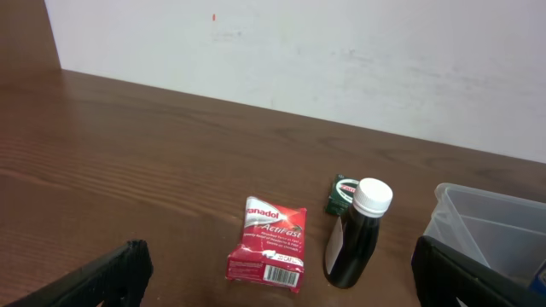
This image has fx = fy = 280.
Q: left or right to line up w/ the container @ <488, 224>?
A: right
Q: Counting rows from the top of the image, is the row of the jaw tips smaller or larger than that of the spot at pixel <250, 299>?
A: smaller
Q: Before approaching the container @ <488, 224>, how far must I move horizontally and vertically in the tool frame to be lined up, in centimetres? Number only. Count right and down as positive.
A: 22.4, 12.1
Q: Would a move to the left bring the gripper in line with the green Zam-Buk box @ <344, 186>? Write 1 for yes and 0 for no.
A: 0
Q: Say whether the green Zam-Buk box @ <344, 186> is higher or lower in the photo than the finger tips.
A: higher
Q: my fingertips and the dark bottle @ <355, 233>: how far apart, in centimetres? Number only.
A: 16.3
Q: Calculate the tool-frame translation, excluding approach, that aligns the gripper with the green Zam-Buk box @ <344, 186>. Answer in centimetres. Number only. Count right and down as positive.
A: 9.2, 13.1
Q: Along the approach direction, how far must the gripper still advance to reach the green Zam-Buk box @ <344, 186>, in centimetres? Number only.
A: 24.6
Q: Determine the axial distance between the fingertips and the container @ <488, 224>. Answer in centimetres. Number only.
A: 15.6
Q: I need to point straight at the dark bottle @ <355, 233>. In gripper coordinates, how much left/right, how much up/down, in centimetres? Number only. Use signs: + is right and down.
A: 6.9, 9.4
